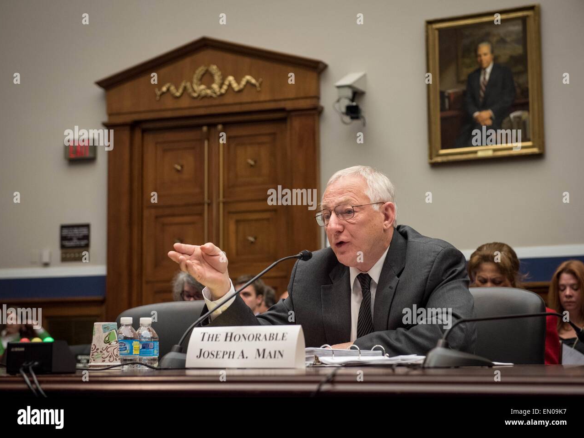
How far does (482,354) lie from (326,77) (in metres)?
4.03

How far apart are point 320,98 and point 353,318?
3.80 metres

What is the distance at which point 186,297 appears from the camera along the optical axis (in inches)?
164

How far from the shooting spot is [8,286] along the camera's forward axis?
6.53m

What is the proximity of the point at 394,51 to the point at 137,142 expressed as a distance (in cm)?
241

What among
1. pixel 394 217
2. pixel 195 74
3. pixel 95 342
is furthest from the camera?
pixel 195 74

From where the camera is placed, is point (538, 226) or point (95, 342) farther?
point (538, 226)

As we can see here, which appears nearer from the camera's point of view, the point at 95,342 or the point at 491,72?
the point at 95,342

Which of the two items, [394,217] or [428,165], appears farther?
[428,165]

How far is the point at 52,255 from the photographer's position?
21.3ft

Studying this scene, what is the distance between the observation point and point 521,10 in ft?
17.7

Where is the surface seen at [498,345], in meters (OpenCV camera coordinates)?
(0.67, 0.41, 2.29)

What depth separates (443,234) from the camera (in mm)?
5543

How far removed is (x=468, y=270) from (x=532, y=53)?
219 cm

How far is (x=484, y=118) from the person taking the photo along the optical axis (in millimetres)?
5422

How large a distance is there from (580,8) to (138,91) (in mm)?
3714

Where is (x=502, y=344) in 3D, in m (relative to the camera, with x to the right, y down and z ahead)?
(0.68, 0.40, 2.28)

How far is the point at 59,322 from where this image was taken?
251 inches

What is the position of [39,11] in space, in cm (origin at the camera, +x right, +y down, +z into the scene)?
(-241, -198, 677)

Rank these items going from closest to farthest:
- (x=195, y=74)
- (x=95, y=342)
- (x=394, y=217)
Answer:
(x=95, y=342), (x=394, y=217), (x=195, y=74)

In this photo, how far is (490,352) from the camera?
2.29 m

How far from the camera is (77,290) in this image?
20.9 ft

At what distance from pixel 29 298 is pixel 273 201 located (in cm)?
242
